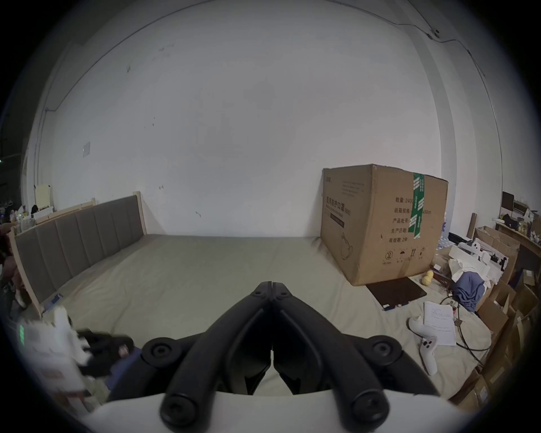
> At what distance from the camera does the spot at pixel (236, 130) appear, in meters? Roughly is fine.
Approximately 1.00 m.
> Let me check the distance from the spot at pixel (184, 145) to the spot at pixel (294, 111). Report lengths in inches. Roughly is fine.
Approximately 33 in.
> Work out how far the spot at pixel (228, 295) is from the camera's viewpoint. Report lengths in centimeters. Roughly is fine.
Approximately 55 cm.
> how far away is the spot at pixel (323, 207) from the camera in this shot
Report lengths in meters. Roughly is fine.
Approximately 1.09 m.
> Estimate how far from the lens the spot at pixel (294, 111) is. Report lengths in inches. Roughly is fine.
Approximately 38 in.
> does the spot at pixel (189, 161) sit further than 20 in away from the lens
Yes.
